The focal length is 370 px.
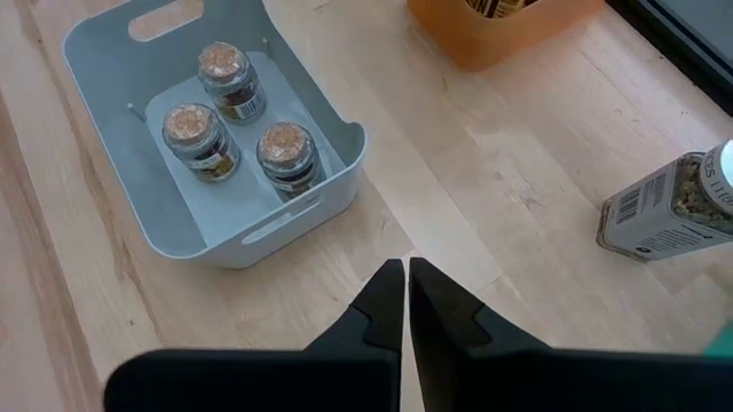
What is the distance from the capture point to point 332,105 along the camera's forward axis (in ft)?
0.84

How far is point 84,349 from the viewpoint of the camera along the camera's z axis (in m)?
0.26

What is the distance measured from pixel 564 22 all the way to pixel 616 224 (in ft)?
0.63

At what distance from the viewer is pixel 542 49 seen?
0.34m

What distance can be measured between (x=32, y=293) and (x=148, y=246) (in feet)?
0.28

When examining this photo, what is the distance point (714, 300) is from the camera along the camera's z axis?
0.27 metres

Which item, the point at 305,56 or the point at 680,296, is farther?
the point at 305,56

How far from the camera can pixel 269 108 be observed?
12.56 inches

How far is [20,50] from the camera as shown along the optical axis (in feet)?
1.11

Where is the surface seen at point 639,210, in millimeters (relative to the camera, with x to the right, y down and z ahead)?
(177, 1, 240)

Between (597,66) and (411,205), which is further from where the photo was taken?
(597,66)

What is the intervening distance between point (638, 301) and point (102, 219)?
40.9cm

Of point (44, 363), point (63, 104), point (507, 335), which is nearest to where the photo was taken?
point (507, 335)

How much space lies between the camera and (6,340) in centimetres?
25.6

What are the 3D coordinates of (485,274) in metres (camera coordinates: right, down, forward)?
(0.086, 0.049, 0.274)

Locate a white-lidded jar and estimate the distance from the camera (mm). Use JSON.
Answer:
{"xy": [671, 212], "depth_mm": 212}

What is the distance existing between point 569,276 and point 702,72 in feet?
0.75

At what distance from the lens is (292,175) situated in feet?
0.81

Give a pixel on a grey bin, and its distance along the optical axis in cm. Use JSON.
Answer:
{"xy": [109, 46], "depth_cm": 26.7}
